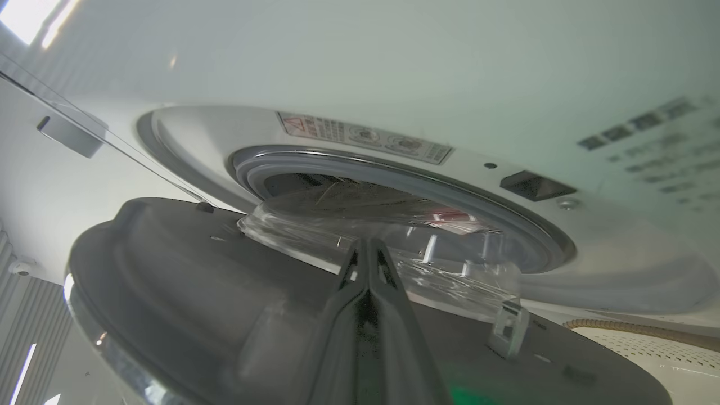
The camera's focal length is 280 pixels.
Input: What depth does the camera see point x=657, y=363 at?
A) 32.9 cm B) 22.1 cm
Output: A
